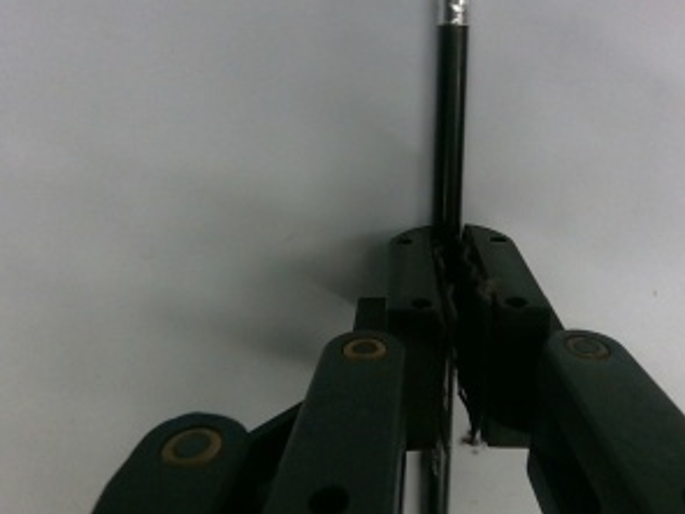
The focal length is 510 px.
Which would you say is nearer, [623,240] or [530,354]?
[530,354]

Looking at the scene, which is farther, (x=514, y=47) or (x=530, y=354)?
(x=514, y=47)

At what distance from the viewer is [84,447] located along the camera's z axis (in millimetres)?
110

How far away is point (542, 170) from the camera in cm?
10.3

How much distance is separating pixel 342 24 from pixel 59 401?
9.3 cm

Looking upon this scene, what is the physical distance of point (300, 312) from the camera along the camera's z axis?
0.350 ft

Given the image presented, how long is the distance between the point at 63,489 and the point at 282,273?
0.214ft

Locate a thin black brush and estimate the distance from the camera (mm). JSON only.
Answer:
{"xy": [453, 124], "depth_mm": 98}

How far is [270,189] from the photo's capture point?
0.100 metres

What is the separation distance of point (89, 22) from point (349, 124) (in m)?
0.048

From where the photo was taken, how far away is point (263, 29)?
0.306ft

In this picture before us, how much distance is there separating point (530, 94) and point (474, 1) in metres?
0.021

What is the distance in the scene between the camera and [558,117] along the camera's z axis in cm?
10.0

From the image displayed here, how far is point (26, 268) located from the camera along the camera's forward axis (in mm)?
101

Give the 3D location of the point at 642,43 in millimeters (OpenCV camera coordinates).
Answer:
(62, -45, 98)

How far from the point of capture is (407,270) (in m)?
0.081

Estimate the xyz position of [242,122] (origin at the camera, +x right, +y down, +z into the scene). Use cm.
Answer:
(-1.8, -2.5, 9.7)
